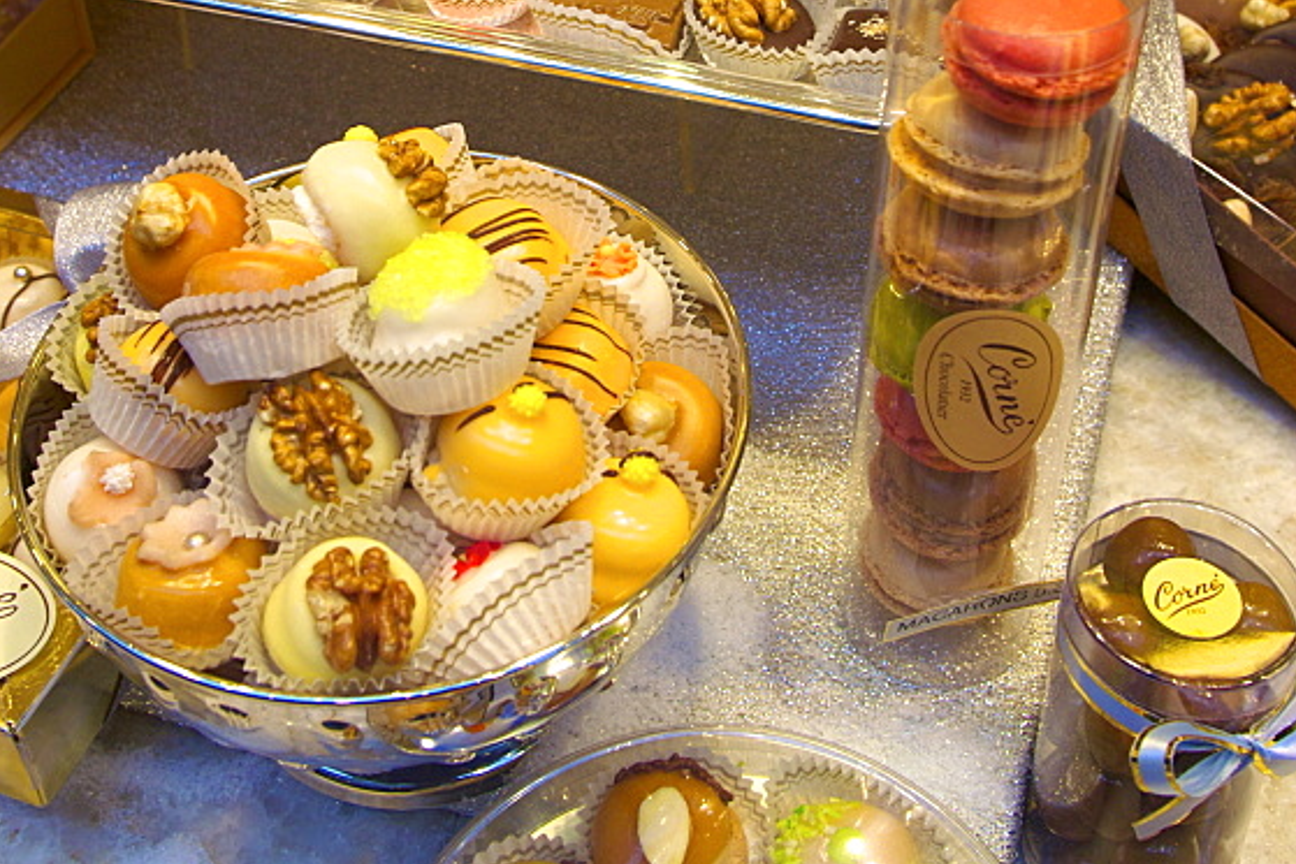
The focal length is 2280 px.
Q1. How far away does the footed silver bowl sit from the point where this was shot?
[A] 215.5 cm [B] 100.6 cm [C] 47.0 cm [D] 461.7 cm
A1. [C]

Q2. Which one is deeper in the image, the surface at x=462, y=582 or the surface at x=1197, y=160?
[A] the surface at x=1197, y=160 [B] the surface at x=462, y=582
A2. [A]

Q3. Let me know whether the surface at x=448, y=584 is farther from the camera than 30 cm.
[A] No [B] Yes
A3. [B]

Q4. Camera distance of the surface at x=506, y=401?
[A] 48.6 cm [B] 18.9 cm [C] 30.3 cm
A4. [A]

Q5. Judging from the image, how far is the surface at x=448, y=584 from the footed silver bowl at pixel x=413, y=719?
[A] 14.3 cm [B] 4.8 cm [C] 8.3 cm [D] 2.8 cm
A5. [D]

